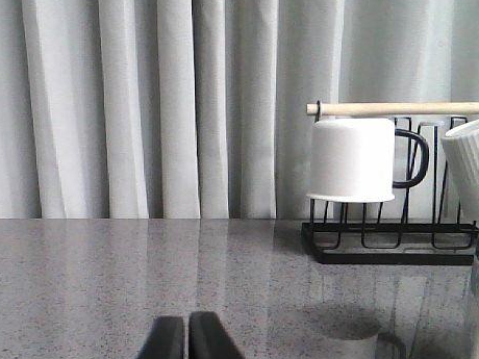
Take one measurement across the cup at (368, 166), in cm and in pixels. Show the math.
Actual span: about 8.6 cm
Edges: (368, 119), (368, 202)
Span in pixels = 202 - 119 = 83 px
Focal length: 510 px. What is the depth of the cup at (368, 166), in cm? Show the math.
Depth = focal length * actual span / span in pixels = 510 * 8.6 / 83 = 52.8 cm
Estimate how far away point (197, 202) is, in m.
0.770
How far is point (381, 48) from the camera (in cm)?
72.6
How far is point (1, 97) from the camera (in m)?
0.748
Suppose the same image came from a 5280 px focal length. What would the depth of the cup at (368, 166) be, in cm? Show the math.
Depth = focal length * actual span / span in pixels = 5280 * 8.6 / 83 = 547.1 cm
